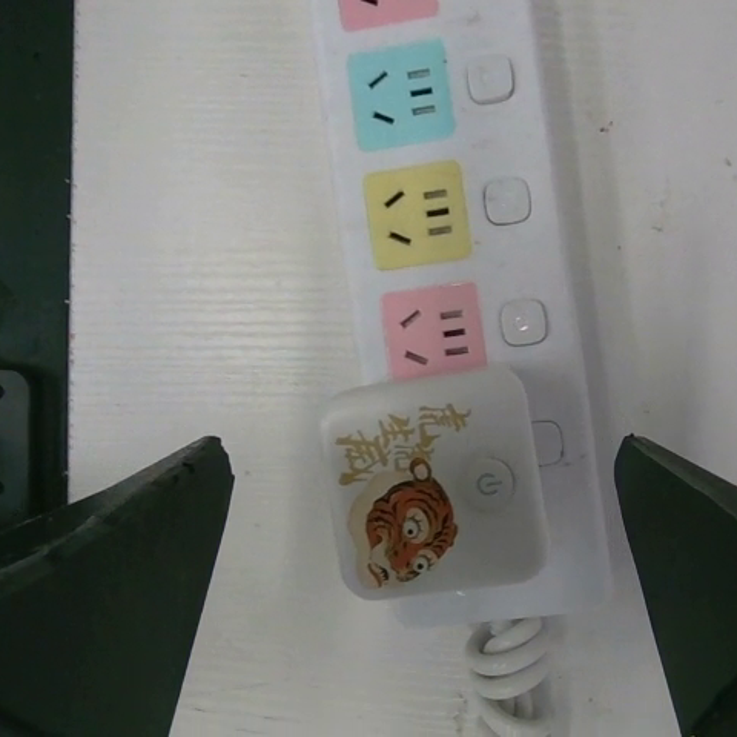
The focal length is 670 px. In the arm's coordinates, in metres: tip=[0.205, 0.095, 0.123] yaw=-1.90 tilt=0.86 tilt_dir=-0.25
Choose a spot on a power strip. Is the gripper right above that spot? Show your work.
Power strip: pixel (430, 68)
Spot straight below the gripper: (431, 443)
Gap right in the image ≈ -0.005 m
Gap up in the image ≈ 0.121 m
Image right, in the arm's axes = (cos(yaw), sin(yaw)) = (cos(-1.90), sin(-1.90)) = (-0.323, -0.946)
Image up, in the arm's axes = (-sin(yaw), cos(yaw)) = (0.946, -0.323)
Move = gap right × image right + gap up × image up = -0.005 × (-0.323, -0.946) + 0.121 × (0.946, -0.323) = (0.116, -0.034) m
Target = tip + move = (0.205, 0.095) + (0.116, -0.034) = (0.321, 0.061) m
Length of the move = √(0.116² + (-0.034)²) = 0.121 m
Lined up (within 0.02 m)? 0.121 ≥ 0.02, so no
